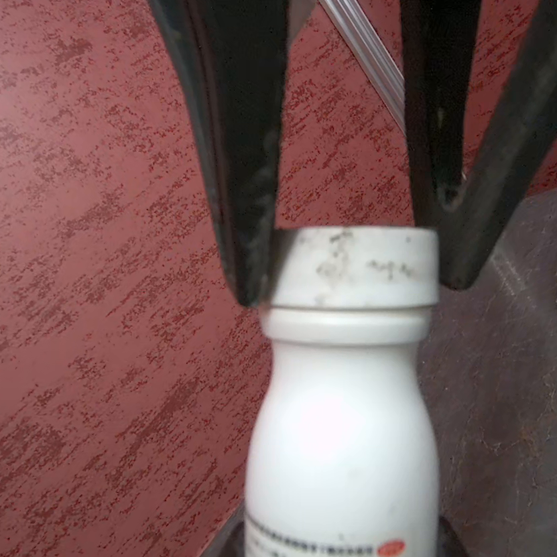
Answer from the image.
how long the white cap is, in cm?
2.6 cm

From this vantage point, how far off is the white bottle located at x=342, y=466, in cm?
6.7 cm

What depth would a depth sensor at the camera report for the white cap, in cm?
6.6 cm

